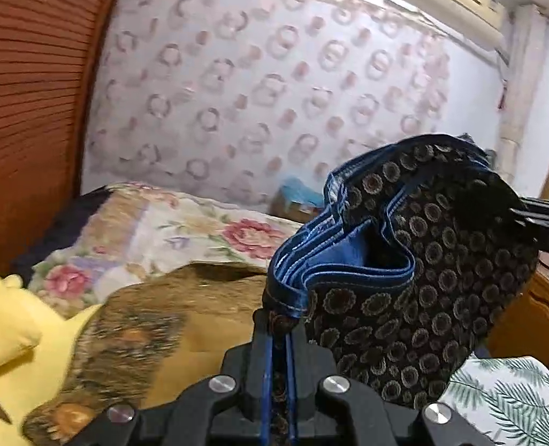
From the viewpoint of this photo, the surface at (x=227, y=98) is 182 cm away.
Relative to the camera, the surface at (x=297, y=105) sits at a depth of 189 cm.
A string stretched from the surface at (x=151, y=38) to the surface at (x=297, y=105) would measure 97 cm.
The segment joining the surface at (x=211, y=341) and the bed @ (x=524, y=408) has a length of 43 cm.
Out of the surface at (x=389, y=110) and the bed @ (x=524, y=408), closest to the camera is the bed @ (x=524, y=408).
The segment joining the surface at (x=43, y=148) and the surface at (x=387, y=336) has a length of 95 cm.
